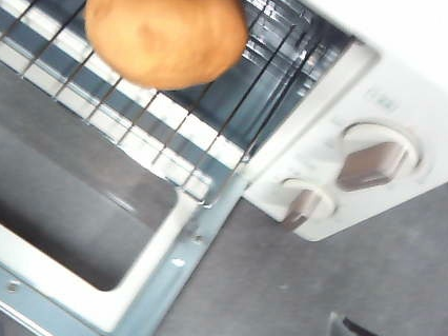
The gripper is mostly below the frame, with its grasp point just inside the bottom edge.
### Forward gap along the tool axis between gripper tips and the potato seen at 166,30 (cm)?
Approx. 13.0 cm.

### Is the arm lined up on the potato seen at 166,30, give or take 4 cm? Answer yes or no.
no

